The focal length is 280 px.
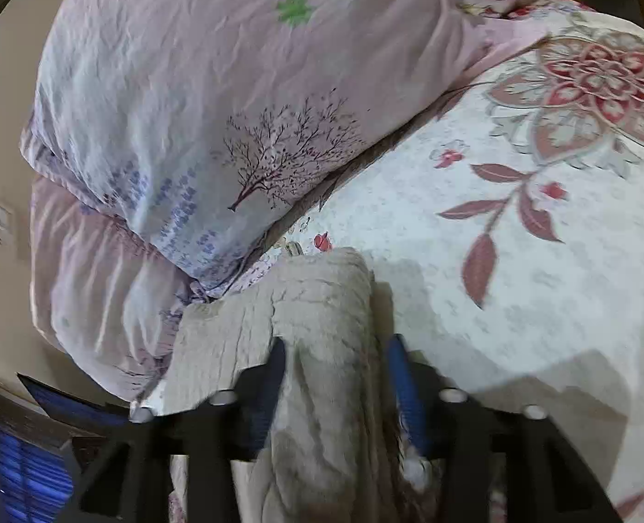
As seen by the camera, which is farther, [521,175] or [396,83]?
[396,83]

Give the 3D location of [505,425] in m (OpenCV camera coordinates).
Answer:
(0.052, 0.047, 0.059)

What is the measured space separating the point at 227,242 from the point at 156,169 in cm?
10.6

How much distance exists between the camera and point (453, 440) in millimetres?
56

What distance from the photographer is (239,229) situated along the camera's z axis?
0.273 m

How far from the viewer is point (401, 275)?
0.540ft

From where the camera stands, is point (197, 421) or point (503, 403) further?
point (503, 403)

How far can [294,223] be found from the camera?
28.0 centimetres

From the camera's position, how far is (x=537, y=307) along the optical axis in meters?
0.099

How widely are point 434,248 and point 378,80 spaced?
126mm

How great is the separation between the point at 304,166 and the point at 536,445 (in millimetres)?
232

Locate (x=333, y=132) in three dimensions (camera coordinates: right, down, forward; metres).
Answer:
(0.008, -0.099, 0.203)

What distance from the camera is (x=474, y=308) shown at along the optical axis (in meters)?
0.123

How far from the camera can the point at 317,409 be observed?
10.8 centimetres

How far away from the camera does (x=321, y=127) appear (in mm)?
198

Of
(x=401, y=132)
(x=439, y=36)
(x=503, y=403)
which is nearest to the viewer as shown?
(x=503, y=403)

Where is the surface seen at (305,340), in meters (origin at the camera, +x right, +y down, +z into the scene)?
(-0.008, 0.037, 0.130)

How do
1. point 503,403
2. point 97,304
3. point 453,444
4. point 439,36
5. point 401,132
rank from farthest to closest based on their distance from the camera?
point 97,304 → point 401,132 → point 439,36 → point 503,403 → point 453,444

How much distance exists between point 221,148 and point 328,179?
0.109 metres

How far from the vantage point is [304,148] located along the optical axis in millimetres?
211

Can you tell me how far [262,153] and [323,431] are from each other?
199 millimetres

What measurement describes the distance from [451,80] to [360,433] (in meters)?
0.248
